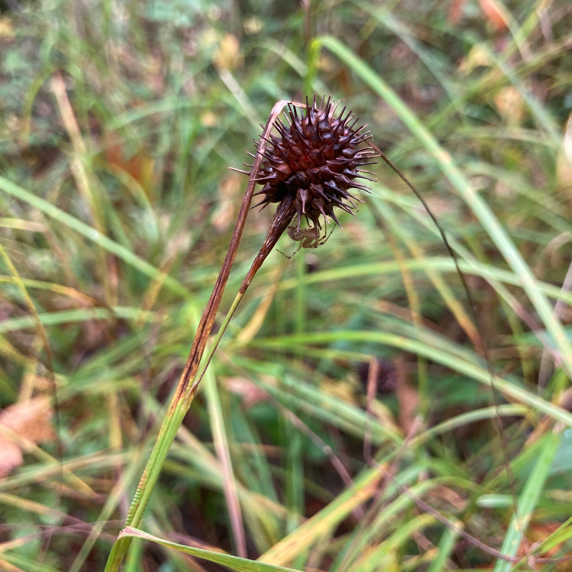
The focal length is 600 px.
Input: depth from camera for the brown dried leaf seen at x=405, y=396
Report lengths in m.
Output: 0.243 metres
Input: Would the carex squarrosa seed head seen at x=315, y=162 go between two walls 0.01 metres apart?
Output: nope
Input: Kindly provide the distance between the dry brown grass blade seen at x=228, y=264 and the brown dried leaf seen at x=405, y=396. Report lengths in m.
Output: 0.161 metres
Input: Estimate the camera's range to the small spider. Report lengths in m.
Output: 0.111 metres
